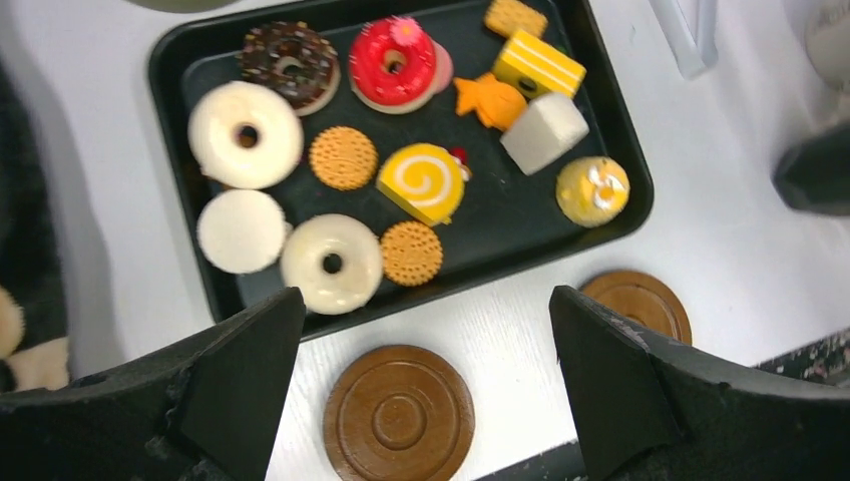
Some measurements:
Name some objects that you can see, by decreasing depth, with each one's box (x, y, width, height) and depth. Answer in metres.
1. brown wooden coaster: [581, 271, 111, 74]; 0.348 m
2. black baking tray: [148, 0, 506, 340]; 0.347 m
3. orange fish cracker: [454, 72, 73, 59]; 0.339 m
4. yellow swirl cake roll: [492, 30, 93, 69]; 0.335 m
5. red frosted donut: [349, 17, 88, 90]; 0.334 m
6. yellow cupcake: [556, 156, 74, 71]; 0.328 m
7. round brown cracker: [309, 126, 69, 64]; 0.322 m
8. round brown cracker: [381, 221, 62, 66]; 0.322 m
9. chocolate donut: [238, 22, 102, 94]; 0.322 m
10. brown wooden coaster: [324, 346, 150, 135]; 0.314 m
11. yellow swirl cake roll: [377, 143, 87, 83]; 0.306 m
12. white cube: [501, 92, 88, 83]; 0.295 m
13. white donut: [281, 214, 102, 101]; 0.294 m
14. white donut: [197, 189, 90, 86]; 0.288 m
15. white donut: [188, 81, 116, 108]; 0.275 m

